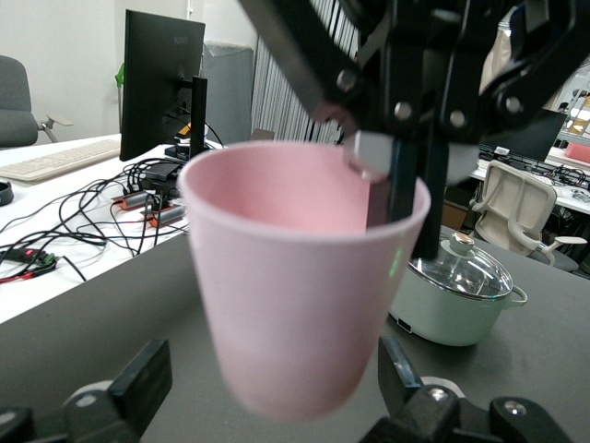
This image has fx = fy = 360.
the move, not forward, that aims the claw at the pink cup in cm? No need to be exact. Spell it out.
One centimetre to the right, five centimetres up
